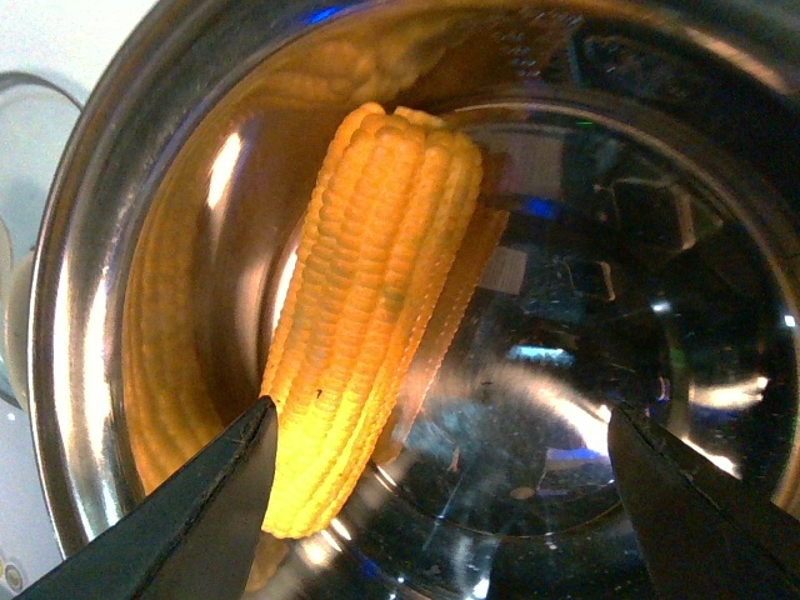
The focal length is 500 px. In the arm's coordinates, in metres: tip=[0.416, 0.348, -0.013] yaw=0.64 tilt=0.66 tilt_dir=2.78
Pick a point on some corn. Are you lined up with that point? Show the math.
Corn: at (375, 313)
Going straight down, the gripper lands at: (519, 369)
Gap right in the picture ≈ -0.037 m
Gap up in the picture ≈ 0.021 m
Picture right, in the arm's axes = (cos(yaw), sin(yaw)) = (cos(0.64), sin(0.64)) = (0.802, 0.597)
Picture up, in the arm's axes = (-sin(yaw), cos(yaw)) = (-0.597, 0.802)
Move = gap right · picture right + gap up · picture up = -0.037 · (0.802, 0.597) + 0.021 · (-0.597, 0.802) = (-0.042, -0.005) m
Target = tip + move = (0.416, 0.348) + (-0.042, -0.005) = (0.374, 0.343) m
Distance to move = √((-0.042)² + (-0.005)²) = 0.042 m
Lined up (within 0.02 m)? 0.042 ≥ 0.02, so no
